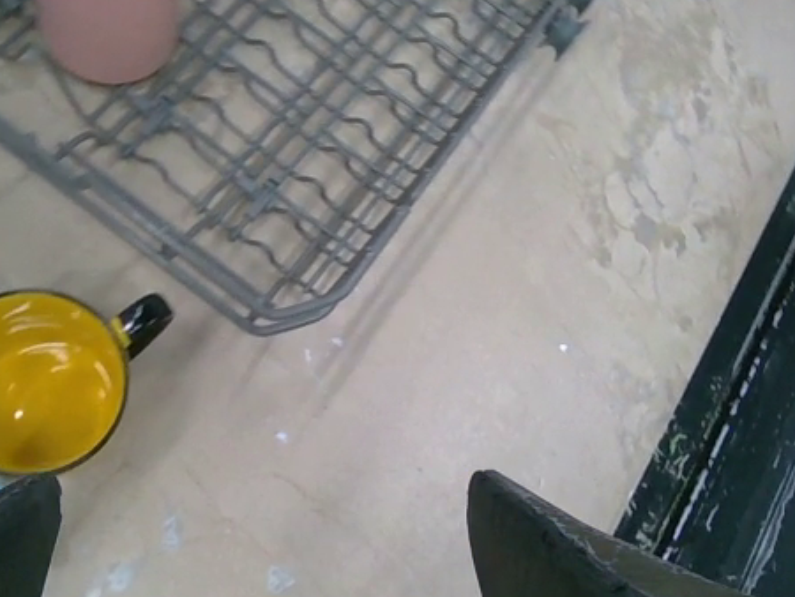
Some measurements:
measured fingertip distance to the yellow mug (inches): 11.2
